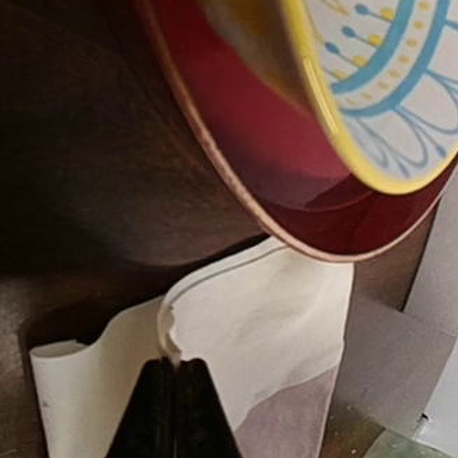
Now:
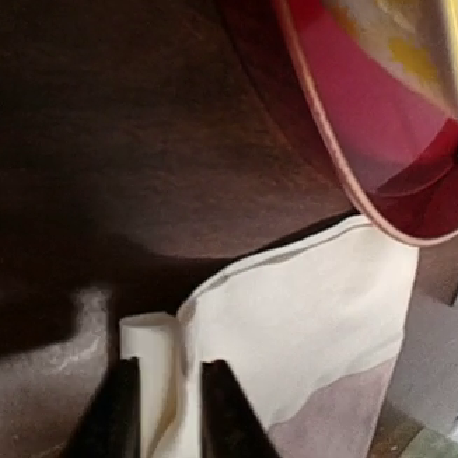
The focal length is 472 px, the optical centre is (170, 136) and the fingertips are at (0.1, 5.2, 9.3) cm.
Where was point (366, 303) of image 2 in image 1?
[300, 318]
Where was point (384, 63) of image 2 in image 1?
[275, 90]
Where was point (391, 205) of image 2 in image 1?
[317, 221]
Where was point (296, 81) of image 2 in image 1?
[180, 112]
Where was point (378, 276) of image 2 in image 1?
[311, 291]
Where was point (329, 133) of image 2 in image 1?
[222, 161]
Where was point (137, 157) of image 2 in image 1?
[36, 185]
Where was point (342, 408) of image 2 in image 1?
[286, 417]
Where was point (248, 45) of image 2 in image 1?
[143, 73]
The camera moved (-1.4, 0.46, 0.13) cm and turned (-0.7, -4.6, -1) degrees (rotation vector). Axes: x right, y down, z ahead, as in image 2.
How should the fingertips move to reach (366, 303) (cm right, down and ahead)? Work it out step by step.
In image 1: (300, 318)
Lens distortion: too large to triangulate
Depth ≈ 16.8 cm
Right of the camera ≈ 7.8 cm
Down from the camera ≈ 6.6 cm
From the fingertips = (right, down, depth) - fingertips = (7.8, 6.6, 16.8) - (0.1, 5.2, 9.3) = (7.7, 1.4, 7.5) cm
Would closing now pinch that exact spot? no
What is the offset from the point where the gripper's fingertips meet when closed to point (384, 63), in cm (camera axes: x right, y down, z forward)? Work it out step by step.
In image 1: (275, 90)
Lens distortion: too large to triangulate
Depth ≈ 8.1 cm
Right of the camera ≈ 4.0 cm
Down from the camera ≈ -1.4 cm
From the fingertips = (right, down, depth) - fingertips = (4.0, -1.4, 8.1) - (0.1, 5.2, 9.3) = (3.9, -6.6, -1.2) cm
Would closing now pinch that exact spot? no
